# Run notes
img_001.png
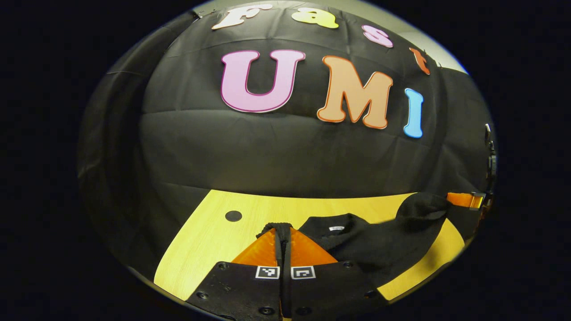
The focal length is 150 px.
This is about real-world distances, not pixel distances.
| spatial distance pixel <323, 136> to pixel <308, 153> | 8.8 cm. |
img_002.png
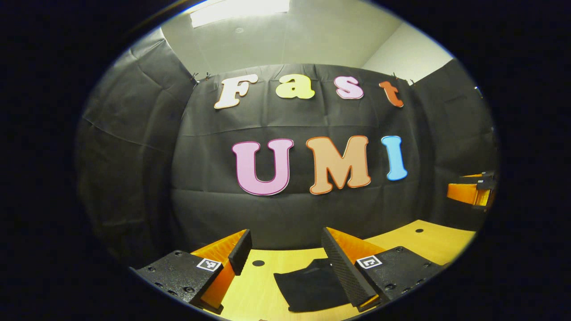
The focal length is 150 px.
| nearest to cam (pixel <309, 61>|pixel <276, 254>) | Pixel <276, 254>. |
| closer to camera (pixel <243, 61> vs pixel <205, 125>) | Pixel <205, 125>. |
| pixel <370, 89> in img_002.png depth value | 67.8 cm. |
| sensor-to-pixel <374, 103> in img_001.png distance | 42.2 cm. |
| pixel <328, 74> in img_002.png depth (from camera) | 73.7 cm. |
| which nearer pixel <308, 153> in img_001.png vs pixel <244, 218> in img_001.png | Pixel <244, 218> in img_001.png. |
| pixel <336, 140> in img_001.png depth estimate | 48.1 cm. |
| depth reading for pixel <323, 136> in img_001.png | 47.4 cm. |
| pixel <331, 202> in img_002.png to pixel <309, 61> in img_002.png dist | 215.7 cm. |
